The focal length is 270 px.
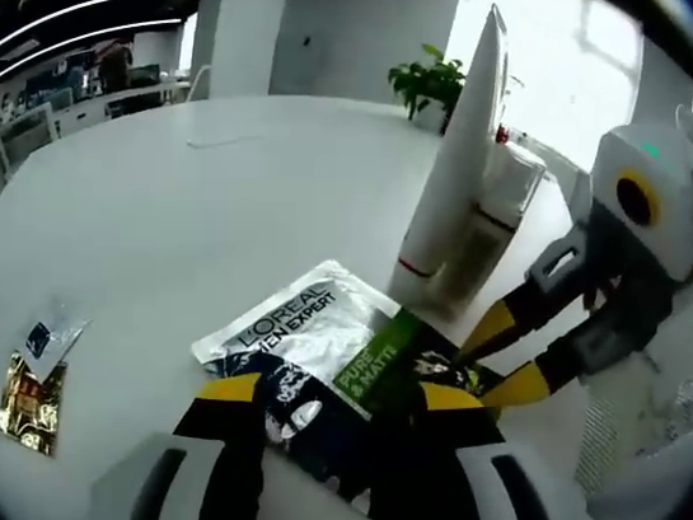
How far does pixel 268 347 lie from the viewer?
0.132m

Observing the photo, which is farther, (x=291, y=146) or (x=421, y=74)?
(x=421, y=74)

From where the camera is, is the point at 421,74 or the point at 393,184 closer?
the point at 393,184

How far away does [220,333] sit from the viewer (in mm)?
134

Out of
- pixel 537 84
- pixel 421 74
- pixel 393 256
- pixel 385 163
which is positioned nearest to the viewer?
pixel 393 256

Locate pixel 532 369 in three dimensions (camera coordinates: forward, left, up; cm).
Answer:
(10.5, -9.6, -5.5)

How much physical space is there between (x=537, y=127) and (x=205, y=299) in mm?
2527

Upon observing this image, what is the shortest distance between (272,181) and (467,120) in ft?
0.773

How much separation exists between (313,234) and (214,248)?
0.082 metres

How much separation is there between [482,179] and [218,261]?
17.7cm

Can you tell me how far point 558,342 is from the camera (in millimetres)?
103

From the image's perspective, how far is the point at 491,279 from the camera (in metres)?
0.232

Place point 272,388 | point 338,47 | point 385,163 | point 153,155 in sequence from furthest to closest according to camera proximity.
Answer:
1. point 338,47
2. point 385,163
3. point 153,155
4. point 272,388

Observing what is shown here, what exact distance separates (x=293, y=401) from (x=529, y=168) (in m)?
0.169

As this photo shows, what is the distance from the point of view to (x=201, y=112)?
572 millimetres

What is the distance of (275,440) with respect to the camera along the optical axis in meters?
0.098

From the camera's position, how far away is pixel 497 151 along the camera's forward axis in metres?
0.119

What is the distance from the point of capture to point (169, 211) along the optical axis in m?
0.210

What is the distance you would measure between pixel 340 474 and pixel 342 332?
0.262 ft

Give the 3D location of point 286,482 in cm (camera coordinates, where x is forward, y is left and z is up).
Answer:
(8.4, 2.5, -9.6)

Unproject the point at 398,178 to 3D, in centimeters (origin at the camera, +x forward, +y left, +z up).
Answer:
(37.6, -7.6, 11.9)

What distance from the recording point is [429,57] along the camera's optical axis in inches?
74.34

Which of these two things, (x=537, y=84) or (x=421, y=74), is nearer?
(x=421, y=74)
